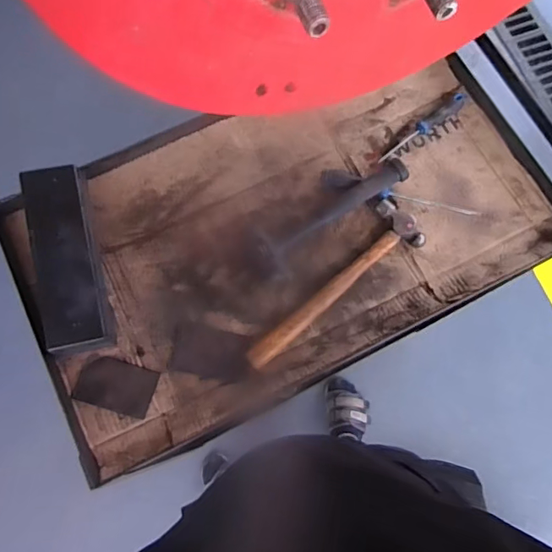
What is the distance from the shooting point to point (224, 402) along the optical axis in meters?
0.70

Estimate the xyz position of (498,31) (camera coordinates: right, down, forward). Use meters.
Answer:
(0.809, -0.889, 1.809)

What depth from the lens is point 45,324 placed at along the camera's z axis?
0.69 metres

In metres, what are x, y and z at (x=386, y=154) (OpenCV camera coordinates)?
(0.186, -0.204, 0.830)

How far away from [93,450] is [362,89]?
2.002 ft

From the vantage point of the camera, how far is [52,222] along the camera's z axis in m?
0.71

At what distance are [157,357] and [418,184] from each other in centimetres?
49.7

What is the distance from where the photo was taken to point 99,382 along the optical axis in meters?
0.72

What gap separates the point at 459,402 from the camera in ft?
4.70

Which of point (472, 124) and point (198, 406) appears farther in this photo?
point (472, 124)

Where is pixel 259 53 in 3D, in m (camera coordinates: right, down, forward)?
(-0.009, -0.117, 0.261)

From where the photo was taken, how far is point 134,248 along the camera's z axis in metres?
0.79

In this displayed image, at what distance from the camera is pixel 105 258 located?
2.530 ft

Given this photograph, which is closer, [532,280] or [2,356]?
[2,356]

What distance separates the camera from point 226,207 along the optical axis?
2.605ft

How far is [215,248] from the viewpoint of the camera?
0.78 m

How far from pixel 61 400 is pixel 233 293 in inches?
11.26

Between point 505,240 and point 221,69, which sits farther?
point 505,240

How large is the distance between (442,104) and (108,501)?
80.0cm

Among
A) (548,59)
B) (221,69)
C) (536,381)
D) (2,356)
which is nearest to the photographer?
(221,69)

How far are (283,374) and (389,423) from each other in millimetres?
858

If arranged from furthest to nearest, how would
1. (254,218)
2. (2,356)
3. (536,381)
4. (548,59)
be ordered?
1. (548,59)
2. (536,381)
3. (254,218)
4. (2,356)

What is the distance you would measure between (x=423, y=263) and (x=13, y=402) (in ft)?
2.03
